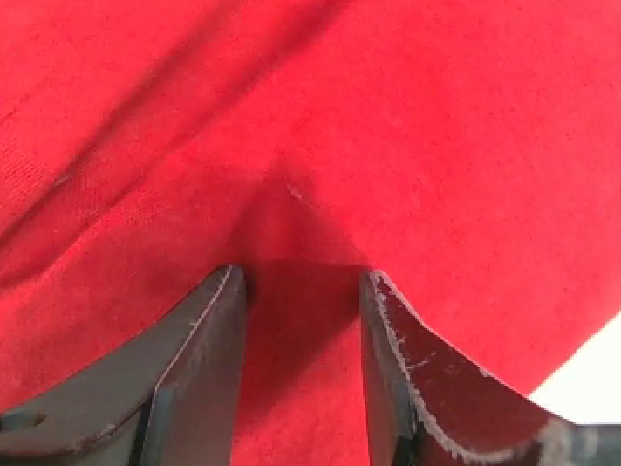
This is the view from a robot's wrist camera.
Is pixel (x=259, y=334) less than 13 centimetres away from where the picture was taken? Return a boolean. False
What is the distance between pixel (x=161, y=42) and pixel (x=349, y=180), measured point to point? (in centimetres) ~5.1 centimetres.
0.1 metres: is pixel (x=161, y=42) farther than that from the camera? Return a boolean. True
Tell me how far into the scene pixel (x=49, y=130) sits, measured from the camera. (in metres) ~0.143 metres.
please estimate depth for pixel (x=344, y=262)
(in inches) ~6.3 inches.
